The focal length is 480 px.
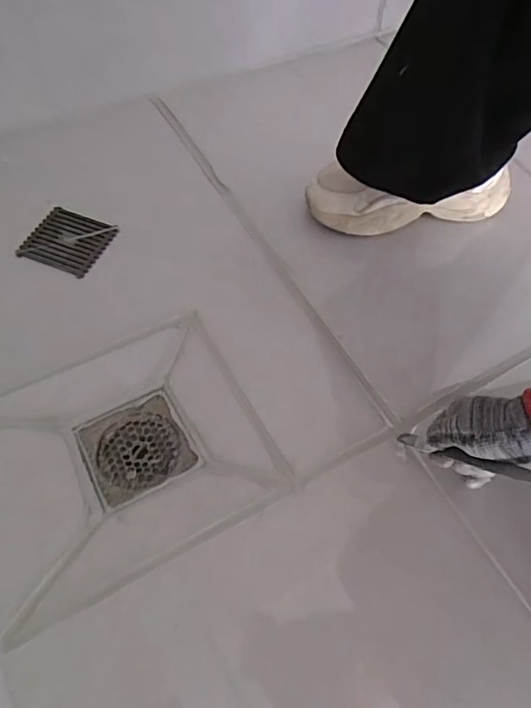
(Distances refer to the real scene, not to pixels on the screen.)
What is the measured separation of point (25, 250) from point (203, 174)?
23.7 cm

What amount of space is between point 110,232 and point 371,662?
2.524 ft

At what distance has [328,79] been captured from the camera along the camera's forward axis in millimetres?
800

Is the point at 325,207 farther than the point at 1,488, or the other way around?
the point at 325,207

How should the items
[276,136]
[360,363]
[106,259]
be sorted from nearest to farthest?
[360,363], [106,259], [276,136]

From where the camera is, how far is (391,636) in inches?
30.63

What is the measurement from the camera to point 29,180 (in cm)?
62.9

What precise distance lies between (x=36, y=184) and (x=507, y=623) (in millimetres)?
695

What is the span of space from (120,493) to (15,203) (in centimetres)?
39.2

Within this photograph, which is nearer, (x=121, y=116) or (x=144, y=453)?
(x=144, y=453)

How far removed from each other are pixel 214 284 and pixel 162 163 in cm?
21.3

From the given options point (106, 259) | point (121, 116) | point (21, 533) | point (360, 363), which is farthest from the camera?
point (121, 116)

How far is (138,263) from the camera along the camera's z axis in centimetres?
58.0

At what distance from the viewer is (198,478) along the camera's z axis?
441mm

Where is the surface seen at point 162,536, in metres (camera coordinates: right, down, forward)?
(-0.089, 0.158, 0.409)

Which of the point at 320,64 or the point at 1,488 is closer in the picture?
the point at 1,488

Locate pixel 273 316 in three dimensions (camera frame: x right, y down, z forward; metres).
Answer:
(0.010, -0.041, 0.539)

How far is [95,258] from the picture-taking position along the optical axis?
1.905ft

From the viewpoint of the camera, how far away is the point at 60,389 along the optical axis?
48.9 centimetres

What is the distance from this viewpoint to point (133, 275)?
0.569 metres

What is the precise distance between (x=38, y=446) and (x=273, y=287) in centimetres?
29.4

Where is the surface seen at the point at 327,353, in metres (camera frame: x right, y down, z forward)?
(0.066, 0.000, 0.513)

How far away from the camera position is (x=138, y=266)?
576 mm
